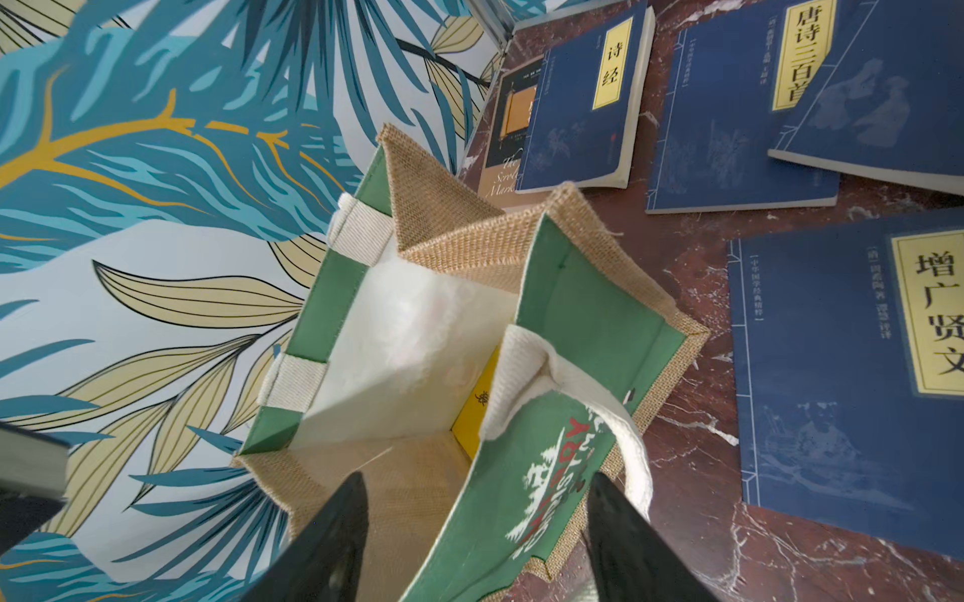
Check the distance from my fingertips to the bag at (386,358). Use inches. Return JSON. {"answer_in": 8.1}
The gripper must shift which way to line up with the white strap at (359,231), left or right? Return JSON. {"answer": "left"}
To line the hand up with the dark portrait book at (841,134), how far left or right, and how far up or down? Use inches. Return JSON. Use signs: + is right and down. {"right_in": 10.2, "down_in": -3.0}
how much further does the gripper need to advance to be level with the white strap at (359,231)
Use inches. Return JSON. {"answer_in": 6.4}
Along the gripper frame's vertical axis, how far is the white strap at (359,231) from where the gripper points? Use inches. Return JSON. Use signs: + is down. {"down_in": -0.9}
